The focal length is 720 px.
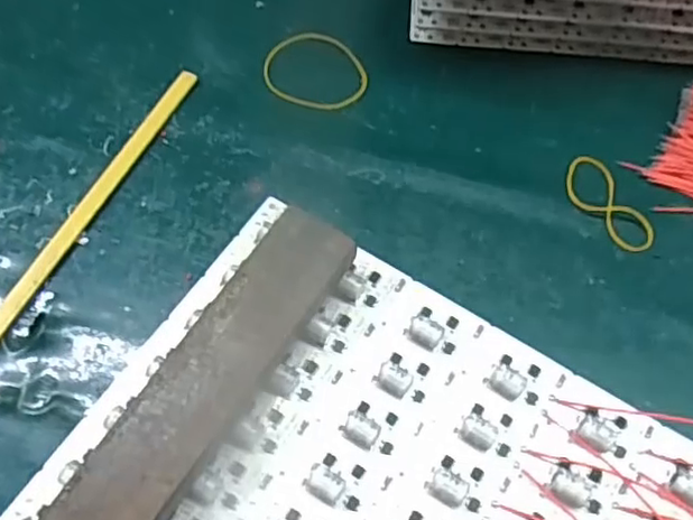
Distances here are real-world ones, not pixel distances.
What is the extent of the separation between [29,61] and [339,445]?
0.844 ft

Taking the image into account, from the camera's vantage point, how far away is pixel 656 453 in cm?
29.4

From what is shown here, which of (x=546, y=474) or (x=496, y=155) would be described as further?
(x=496, y=155)

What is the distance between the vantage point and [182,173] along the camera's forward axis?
0.351 meters

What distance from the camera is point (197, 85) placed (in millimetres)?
377

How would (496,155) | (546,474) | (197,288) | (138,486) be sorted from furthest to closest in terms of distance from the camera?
(496,155) → (197,288) → (546,474) → (138,486)

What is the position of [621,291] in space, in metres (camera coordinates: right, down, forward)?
(0.126, 0.015, 0.331)

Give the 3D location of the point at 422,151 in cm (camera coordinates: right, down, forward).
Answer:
(3.8, -5.4, 36.0)

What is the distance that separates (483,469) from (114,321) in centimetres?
16.8

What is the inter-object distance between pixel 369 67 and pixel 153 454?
0.226 meters

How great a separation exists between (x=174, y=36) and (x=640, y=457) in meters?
0.309

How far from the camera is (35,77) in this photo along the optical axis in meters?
0.373

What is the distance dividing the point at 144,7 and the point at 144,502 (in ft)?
0.893

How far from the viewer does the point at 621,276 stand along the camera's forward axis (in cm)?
33.4

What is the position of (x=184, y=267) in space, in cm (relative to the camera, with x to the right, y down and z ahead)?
(-7.4, 0.3, 32.9)

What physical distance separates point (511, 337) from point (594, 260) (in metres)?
0.060

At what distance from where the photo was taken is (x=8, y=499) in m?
0.280

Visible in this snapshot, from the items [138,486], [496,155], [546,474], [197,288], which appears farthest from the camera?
[496,155]

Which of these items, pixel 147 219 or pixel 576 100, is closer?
pixel 147 219

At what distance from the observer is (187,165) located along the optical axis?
1.158ft

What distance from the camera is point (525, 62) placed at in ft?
1.297

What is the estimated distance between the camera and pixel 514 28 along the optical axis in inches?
15.14
